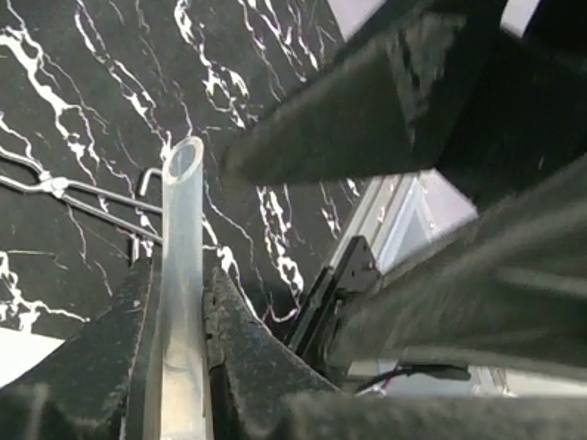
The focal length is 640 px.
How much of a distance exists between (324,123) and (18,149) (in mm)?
226

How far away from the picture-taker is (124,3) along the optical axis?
423mm

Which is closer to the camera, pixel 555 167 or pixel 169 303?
pixel 169 303

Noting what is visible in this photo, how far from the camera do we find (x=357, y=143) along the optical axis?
192 millimetres

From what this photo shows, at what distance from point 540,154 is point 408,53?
0.148ft

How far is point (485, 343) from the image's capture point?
0.498 ft

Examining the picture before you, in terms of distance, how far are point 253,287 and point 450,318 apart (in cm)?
38.6

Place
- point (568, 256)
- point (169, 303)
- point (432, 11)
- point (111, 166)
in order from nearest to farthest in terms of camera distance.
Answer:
point (169, 303) < point (568, 256) < point (432, 11) < point (111, 166)

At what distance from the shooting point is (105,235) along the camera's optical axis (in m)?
0.388

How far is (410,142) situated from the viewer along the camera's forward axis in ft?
0.666

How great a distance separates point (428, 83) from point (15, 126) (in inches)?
9.59

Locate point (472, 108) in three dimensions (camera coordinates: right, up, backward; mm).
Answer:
(53, 34, -203)

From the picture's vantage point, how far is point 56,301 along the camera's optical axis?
351mm

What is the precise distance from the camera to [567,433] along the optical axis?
0.035 meters

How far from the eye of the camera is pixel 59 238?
0.357 metres

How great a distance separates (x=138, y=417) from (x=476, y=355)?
4.00 inches

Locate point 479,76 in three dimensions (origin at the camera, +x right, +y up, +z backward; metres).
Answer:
(0.054, 0.043, -0.198)

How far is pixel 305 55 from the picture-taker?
2.079 feet

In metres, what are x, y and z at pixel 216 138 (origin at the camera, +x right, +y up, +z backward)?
(-0.061, 0.064, -0.497)

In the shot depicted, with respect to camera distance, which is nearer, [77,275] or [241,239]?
[77,275]

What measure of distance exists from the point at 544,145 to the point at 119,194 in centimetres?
28.2

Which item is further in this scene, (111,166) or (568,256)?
(111,166)

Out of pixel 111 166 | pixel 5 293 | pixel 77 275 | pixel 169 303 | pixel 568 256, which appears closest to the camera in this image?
pixel 169 303
